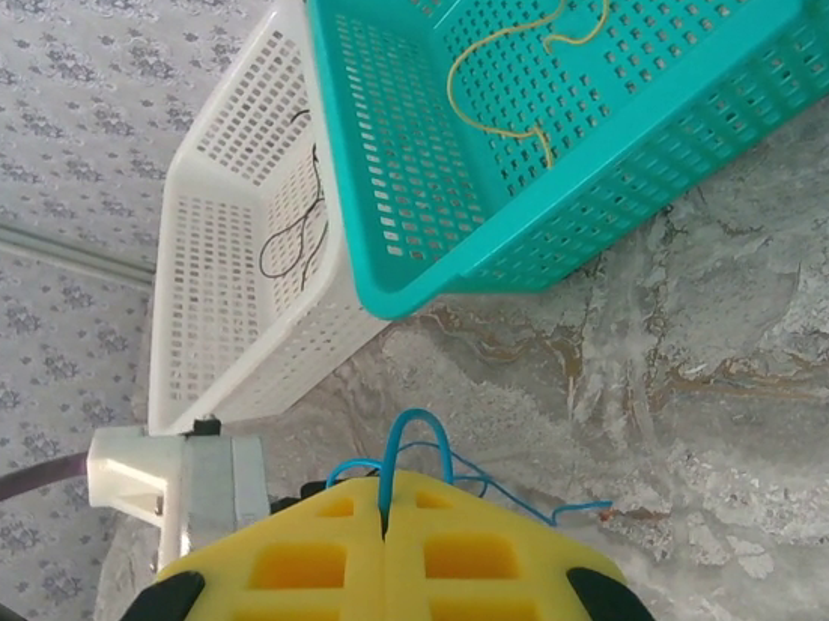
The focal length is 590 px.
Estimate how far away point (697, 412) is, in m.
0.25
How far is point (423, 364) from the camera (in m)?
0.40
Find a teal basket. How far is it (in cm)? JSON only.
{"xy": [616, 191], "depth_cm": 25.3}
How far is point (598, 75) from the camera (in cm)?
34.5
